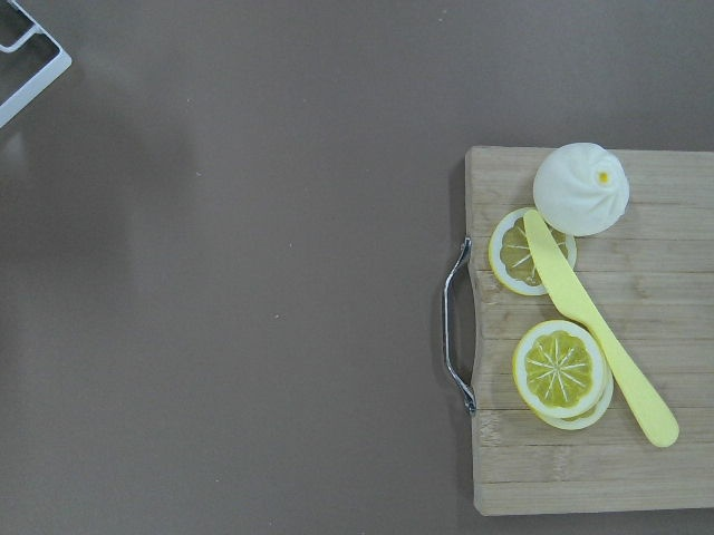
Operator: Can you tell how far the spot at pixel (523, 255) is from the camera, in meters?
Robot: 0.339 metres
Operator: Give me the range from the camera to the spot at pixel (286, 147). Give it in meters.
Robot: 0.357 metres
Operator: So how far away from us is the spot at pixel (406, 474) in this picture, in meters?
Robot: 0.336 metres
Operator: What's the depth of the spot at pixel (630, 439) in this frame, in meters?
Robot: 0.334 metres
